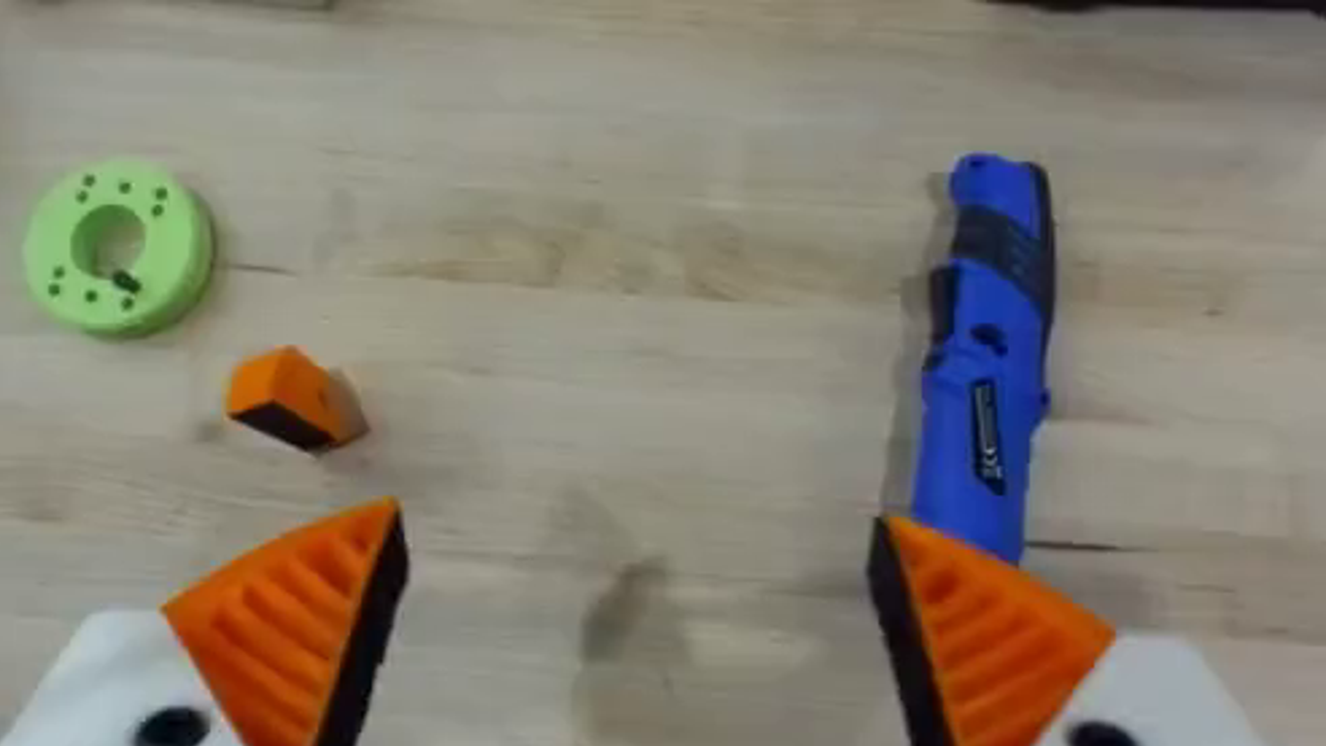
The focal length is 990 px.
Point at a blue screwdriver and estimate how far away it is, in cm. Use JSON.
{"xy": [990, 354], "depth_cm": 42.1}
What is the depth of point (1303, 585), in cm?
43.4
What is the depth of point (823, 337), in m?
0.47
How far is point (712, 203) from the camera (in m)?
0.48
